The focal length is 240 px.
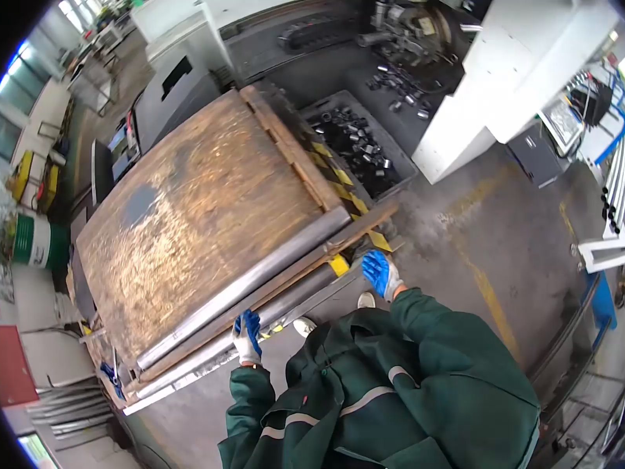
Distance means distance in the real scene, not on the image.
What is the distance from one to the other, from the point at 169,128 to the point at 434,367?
135.6cm

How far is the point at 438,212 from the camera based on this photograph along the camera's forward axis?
141.9 centimetres

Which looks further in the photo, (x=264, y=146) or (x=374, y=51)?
(x=374, y=51)

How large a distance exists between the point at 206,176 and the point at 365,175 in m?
0.98

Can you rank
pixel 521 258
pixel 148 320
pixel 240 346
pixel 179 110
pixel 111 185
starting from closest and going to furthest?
pixel 240 346, pixel 148 320, pixel 179 110, pixel 111 185, pixel 521 258

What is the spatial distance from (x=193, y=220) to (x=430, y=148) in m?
1.13

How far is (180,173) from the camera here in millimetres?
815

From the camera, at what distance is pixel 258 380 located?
0.44 meters

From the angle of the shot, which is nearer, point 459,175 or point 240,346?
point 240,346

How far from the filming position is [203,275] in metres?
0.77

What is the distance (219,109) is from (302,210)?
1.845ft

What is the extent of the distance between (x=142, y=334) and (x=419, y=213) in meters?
1.63

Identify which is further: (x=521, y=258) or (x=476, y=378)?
(x=521, y=258)

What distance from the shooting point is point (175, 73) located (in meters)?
0.93

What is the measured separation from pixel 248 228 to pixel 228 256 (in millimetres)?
113

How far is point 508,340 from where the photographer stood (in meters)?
1.17

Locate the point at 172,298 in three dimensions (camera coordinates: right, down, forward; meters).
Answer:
(-0.530, 0.232, 0.765)

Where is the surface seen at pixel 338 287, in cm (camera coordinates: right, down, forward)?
(8.9, 18.4, 81.7)

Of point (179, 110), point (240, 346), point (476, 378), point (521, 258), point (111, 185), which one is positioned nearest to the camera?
point (476, 378)

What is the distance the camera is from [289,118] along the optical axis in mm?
970

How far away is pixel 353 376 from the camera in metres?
0.36

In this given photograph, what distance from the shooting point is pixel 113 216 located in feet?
2.57

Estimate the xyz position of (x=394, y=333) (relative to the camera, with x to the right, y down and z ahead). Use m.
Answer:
(0.192, 0.233, 0.508)
